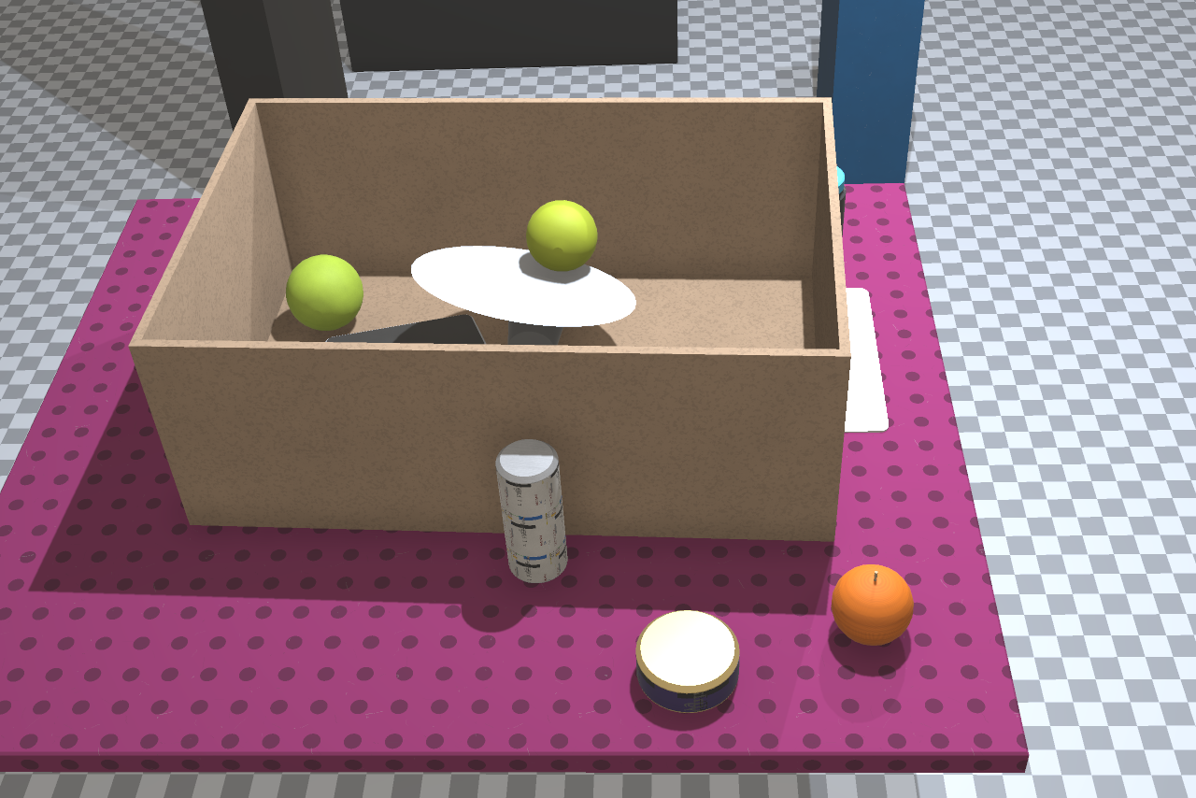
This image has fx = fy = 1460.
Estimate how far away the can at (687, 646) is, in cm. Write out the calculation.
True span ≈ 8.6 cm
Edge pixels: (687, 610), (687, 712)
Apparent span = 712 - 610 = 102 px
Depth = focal length × true span / apparent span = 1460 × 8.6 / 102 = 123.1 cm
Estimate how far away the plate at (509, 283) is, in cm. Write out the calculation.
True span ≈ 22.3 cm
Edge pixels: (411, 267), (634, 304)
Apparent span = √((634 - 411)² + (304 - 267)²) = 226 px
Depth = focal length × true span / apparent span = 1460 × 22.3 / 226 = 144.1 cm
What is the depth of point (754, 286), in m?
1.595
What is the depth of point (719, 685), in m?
1.171
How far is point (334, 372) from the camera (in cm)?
122.6
